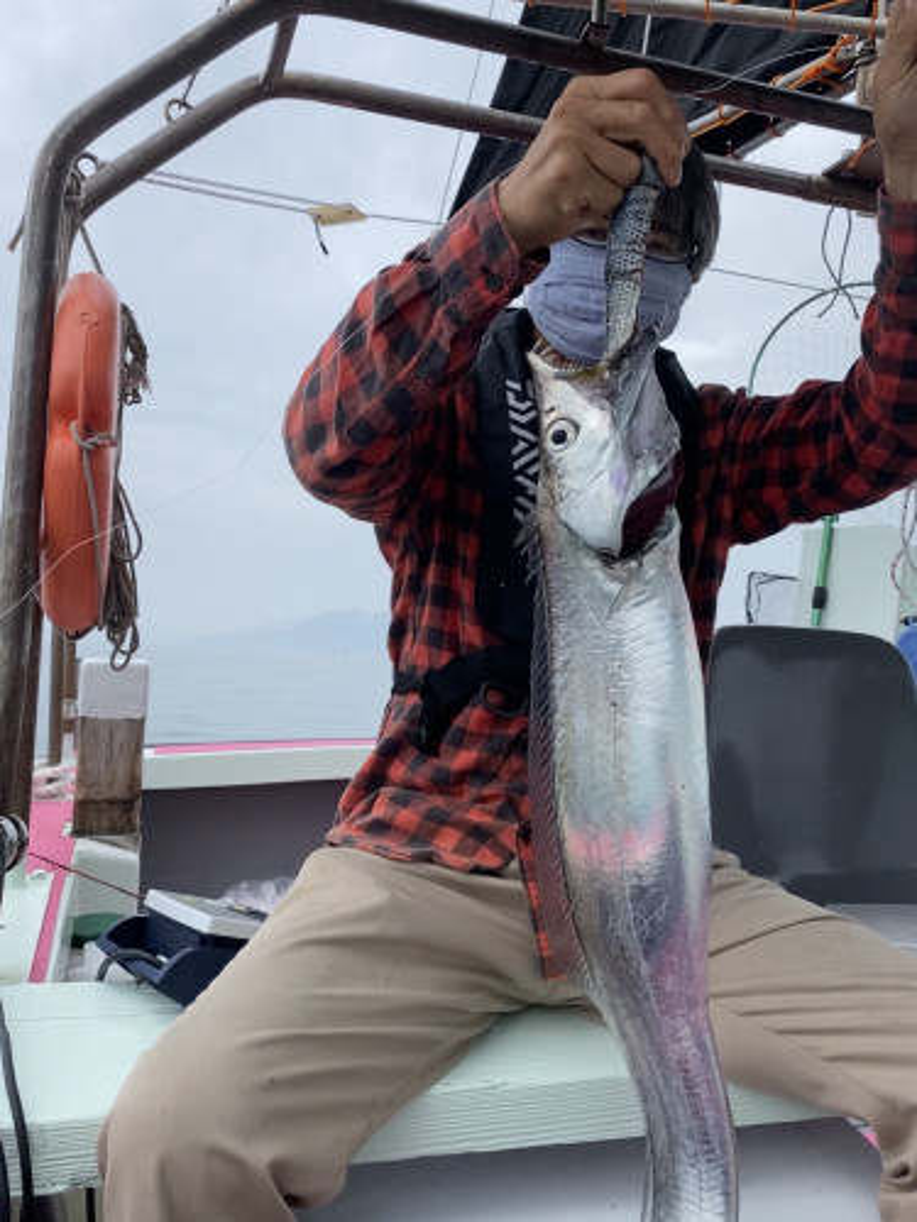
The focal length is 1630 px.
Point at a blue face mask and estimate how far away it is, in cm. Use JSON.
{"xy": [585, 299], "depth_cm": 145.9}
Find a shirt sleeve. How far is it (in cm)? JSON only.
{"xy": [402, 362], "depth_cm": 141.5}
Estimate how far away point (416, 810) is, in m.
1.56
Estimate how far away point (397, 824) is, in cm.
156.2
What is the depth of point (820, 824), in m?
2.11
